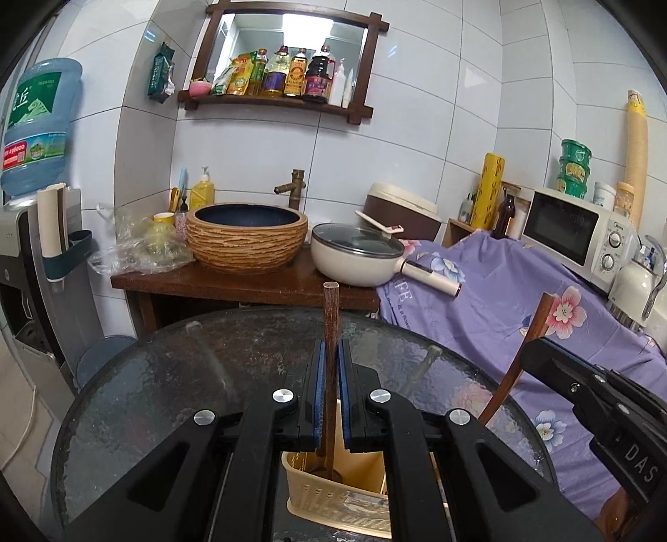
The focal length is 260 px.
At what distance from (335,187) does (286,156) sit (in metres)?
0.238

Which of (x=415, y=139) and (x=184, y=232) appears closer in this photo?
(x=184, y=232)

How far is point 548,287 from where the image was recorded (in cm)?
59.4

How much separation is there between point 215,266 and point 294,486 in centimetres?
61.9

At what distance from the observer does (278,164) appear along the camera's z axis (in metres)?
0.921

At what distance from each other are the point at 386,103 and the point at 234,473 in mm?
1166

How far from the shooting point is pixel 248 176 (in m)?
0.919

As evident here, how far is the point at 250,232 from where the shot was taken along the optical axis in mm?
599

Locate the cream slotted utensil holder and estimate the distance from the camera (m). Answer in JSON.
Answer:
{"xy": [334, 496], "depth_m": 0.130}

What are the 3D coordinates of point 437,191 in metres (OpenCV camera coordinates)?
(0.487, -0.418, 1.078)

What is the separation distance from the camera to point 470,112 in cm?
91.5

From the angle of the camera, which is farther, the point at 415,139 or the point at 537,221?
the point at 415,139

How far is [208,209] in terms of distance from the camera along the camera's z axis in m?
0.774

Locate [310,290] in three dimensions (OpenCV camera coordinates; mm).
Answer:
(-59, 27, 671)

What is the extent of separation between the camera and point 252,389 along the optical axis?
356 millimetres

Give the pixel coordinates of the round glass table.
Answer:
(175, 375)

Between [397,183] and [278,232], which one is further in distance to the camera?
[397,183]

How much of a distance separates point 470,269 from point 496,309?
21.1cm

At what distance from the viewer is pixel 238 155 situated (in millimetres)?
873
